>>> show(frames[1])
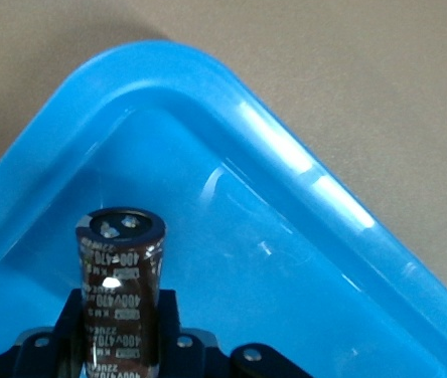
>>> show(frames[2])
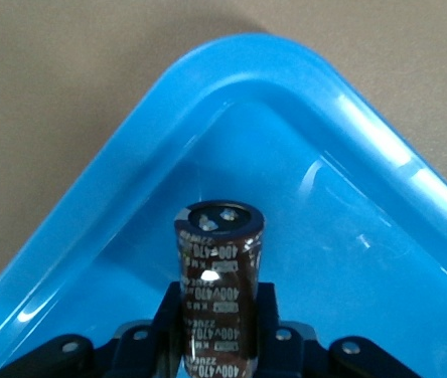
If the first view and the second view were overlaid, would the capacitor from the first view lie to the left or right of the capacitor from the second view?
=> Left
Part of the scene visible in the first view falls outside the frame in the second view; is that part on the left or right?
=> Right
